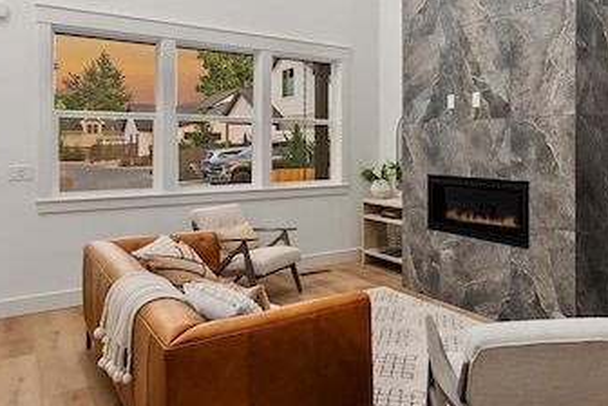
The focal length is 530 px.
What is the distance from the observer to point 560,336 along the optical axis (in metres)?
1.68

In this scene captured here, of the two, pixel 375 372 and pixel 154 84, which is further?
pixel 154 84

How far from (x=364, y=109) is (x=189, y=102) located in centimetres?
203

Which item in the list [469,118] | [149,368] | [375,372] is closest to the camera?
[149,368]

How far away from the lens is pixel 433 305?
15.2 ft

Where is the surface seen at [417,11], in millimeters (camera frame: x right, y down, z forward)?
(1091, -1842, 4817)

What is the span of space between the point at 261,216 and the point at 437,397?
3832 mm

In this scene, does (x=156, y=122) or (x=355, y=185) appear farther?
(x=355, y=185)

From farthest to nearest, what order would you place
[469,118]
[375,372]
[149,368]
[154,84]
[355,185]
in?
[355,185], [154,84], [469,118], [375,372], [149,368]

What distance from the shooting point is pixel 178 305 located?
2.30 metres

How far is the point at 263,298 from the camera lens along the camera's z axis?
3130 mm

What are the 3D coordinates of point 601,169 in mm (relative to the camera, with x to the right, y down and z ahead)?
(2191, -238, 3603)

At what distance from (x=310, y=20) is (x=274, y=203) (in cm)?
209

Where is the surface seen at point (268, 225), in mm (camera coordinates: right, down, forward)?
(-342, 218, 5882)

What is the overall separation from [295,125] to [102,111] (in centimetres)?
200

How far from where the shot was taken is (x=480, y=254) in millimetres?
4325

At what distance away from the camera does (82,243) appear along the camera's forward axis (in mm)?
5083

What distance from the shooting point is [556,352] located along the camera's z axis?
5.55 ft

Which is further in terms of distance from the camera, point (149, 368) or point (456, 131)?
point (456, 131)

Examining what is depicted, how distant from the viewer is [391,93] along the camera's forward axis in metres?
6.18

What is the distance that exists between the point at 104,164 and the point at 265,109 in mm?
1654

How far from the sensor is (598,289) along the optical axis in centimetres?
367

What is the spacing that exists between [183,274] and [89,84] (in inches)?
99.4
